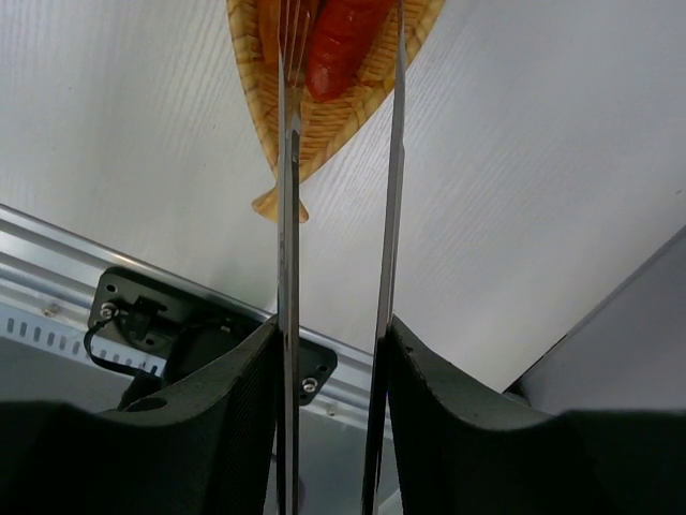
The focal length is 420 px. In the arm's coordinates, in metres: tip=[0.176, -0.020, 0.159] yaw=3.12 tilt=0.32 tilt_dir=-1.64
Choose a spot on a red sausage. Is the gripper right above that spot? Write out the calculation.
Red sausage: pixel (348, 24)
Where the gripper would land: (331, 172)
Error right in the image: about 0.008 m
Error up in the image: about 0.087 m
Image right, in the arm's axes = (cos(yaw), sin(yaw)) = (cos(3.12), sin(3.12)) = (-1.000, 0.022)
Image up, in the arm's axes = (-sin(yaw), cos(yaw)) = (-0.022, -1.000)
Move = error right * image right + error up * image up = 0.008 * (-1.000, 0.022) + 0.087 * (-0.022, -1.000) = (-0.010, -0.087) m
Goal = tip + move = (0.176, -0.020) + (-0.010, -0.087) = (0.166, -0.107) m
Length of the move = sqrt((-0.010)^2 + (-0.087)^2) = 0.088 m
Lined up (within 0.02 m)? 0.088 >= 0.02, so no
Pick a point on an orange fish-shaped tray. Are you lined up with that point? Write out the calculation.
Orange fish-shaped tray: pixel (332, 122)
Where the gripper would land: (331, 172)
Error right in the image: about 0.000 m
Error up in the image: about 0.039 m
Image right, in the arm's axes = (cos(yaw), sin(yaw)) = (cos(3.12), sin(3.12)) = (-1.000, 0.022)
Image up, in the arm's axes = (-sin(yaw), cos(yaw)) = (-0.022, -1.000)
Move = error right * image right + error up * image up = 0.000 * (-1.000, 0.022) + 0.039 * (-0.022, -1.000) = (-0.001, -0.039) m
Goal = tip + move = (0.176, -0.020) + (-0.001, -0.039) = (0.175, -0.059) m
Length of the move = sqrt((-0.001)^2 + (-0.039)^2) = 0.039 m
Lined up (within 0.02 m)? 0.039 >= 0.02, so no
